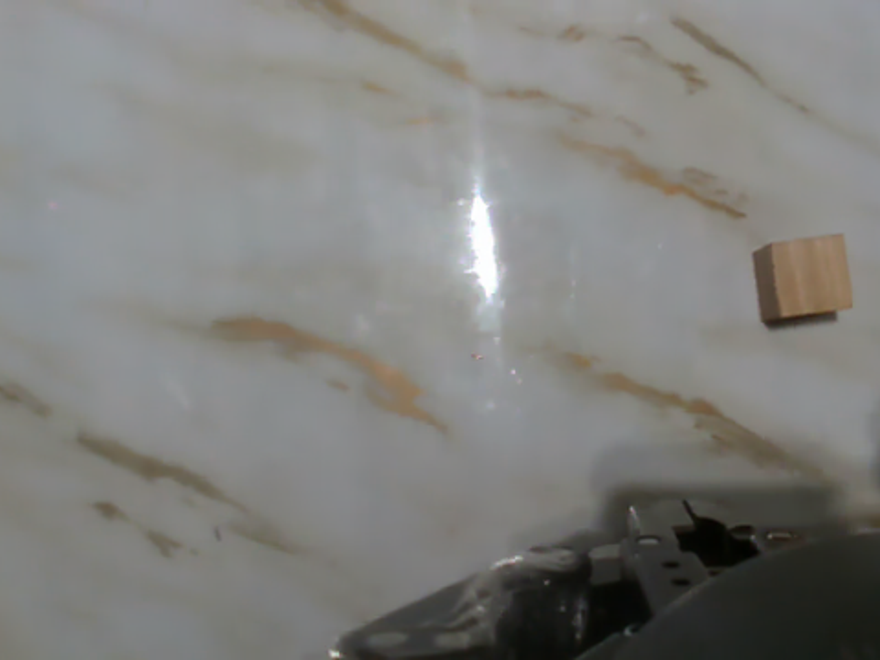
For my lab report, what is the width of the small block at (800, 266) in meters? Best guess: 0.036 metres.
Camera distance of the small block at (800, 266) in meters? It's roughly 0.333 metres from the lens.
